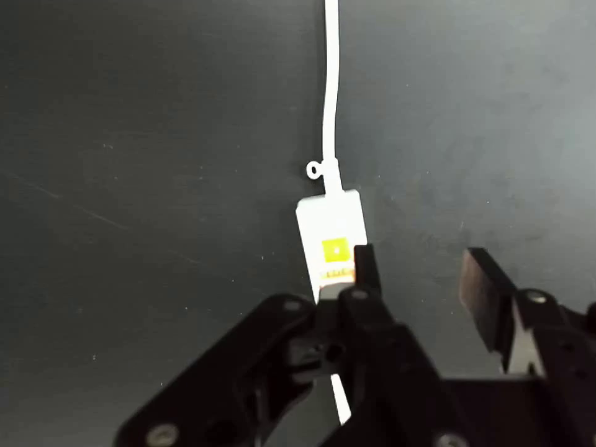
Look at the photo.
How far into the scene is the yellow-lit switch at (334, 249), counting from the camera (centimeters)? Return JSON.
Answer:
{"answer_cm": 35.9}
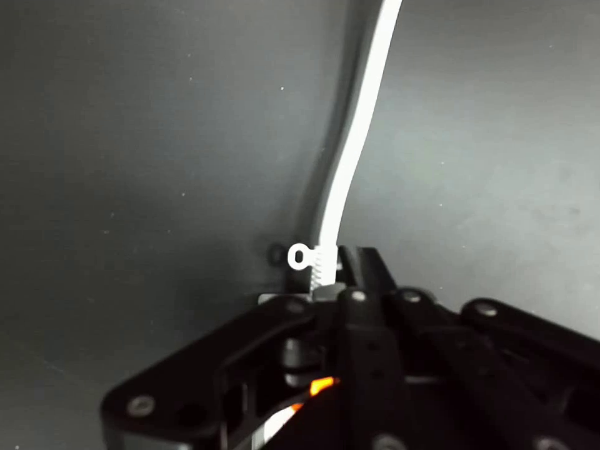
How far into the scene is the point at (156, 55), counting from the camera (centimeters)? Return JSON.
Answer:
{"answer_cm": 22.1}
